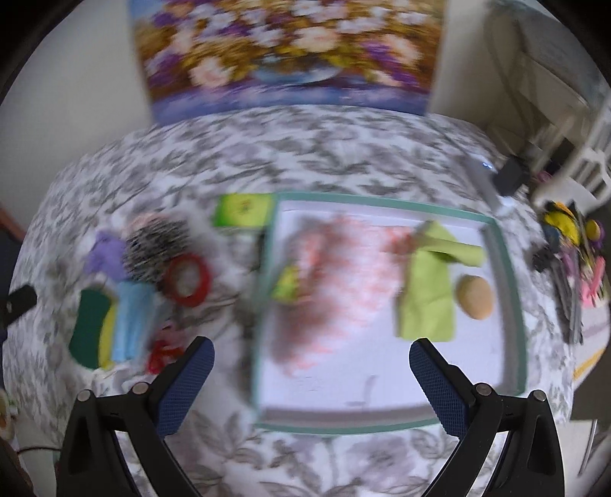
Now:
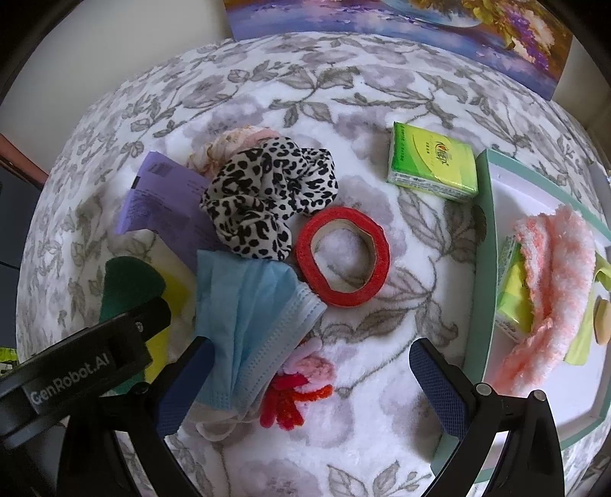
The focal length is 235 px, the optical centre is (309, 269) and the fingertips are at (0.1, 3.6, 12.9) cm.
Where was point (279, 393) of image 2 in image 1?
[153, 350]
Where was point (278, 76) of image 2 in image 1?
[176, 165]
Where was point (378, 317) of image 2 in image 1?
[208, 311]
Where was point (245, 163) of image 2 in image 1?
[142, 235]
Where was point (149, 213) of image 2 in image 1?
[101, 263]
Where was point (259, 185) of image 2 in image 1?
[148, 245]
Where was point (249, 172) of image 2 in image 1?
[144, 239]
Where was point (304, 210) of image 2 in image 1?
[168, 257]
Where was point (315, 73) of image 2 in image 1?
[195, 162]
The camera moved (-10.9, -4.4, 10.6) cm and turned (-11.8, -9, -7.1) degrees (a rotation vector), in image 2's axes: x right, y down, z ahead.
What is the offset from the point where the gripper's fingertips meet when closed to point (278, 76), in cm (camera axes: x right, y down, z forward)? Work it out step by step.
Same point in image 1: (176, 165)
Lens distortion: too large to triangulate
Depth ~ 19.1 cm
Right of the camera ~ -3.4 cm
Down from the camera ~ -21.1 cm
From the fingertips = (right, down, depth) - fingertips = (-3.4, -21.1, 19.1) - (0.1, 3.6, 12.9) = (-3.5, -24.7, 6.2) cm
Would the fingertips close on that exact spot? no
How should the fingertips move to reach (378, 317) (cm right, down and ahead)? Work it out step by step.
Same point in image 1: (208, 311)
Lens distortion: too large to triangulate
Depth ~ 13.3 cm
Right of the camera ~ 4.1 cm
Down from the camera ~ 2.9 cm
From the fingertips = (right, down, depth) - fingertips = (4.1, 2.9, 13.3) - (0.1, 3.6, 12.9) = (4.0, -0.7, 0.4) cm
Would the fingertips close on that exact spot? maybe
